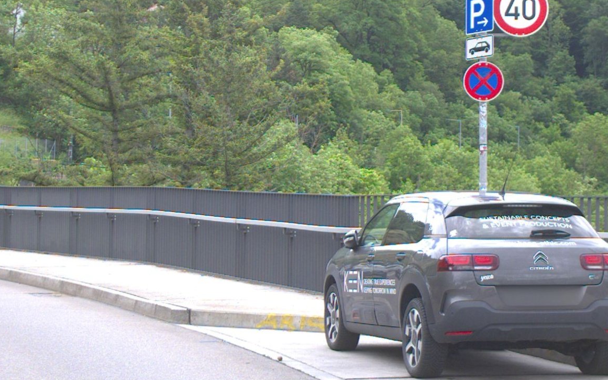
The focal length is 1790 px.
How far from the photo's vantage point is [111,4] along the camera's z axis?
5371 cm

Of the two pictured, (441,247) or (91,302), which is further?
(91,302)

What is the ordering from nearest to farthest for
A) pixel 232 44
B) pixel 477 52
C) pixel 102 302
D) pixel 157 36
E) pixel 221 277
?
1. pixel 477 52
2. pixel 102 302
3. pixel 221 277
4. pixel 232 44
5. pixel 157 36

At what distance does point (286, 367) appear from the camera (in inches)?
605

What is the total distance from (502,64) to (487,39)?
30cm

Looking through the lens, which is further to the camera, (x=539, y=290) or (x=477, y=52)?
(x=477, y=52)

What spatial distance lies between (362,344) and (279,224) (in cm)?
858

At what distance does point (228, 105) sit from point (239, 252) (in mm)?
13497

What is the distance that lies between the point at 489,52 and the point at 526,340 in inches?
224

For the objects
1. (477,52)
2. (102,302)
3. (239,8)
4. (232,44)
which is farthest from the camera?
(232,44)

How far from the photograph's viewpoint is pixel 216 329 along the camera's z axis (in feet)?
63.5

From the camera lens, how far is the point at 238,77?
134ft

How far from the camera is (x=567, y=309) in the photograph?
13910mm

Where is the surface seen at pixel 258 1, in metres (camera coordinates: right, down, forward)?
(-1.21, -5.05, 48.56)

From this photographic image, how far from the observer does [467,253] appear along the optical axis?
13968 millimetres

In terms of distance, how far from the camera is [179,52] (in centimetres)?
5440

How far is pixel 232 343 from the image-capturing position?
57.7 ft

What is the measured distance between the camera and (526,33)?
61.9 ft

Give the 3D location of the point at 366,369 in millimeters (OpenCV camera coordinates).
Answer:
(526, 1508, 15166)

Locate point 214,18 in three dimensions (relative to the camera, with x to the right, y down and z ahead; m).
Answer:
(-2.25, -4.32, 45.43)

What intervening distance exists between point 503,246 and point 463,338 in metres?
0.78

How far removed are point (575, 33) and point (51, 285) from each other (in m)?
10.9

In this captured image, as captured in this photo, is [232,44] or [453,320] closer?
[453,320]
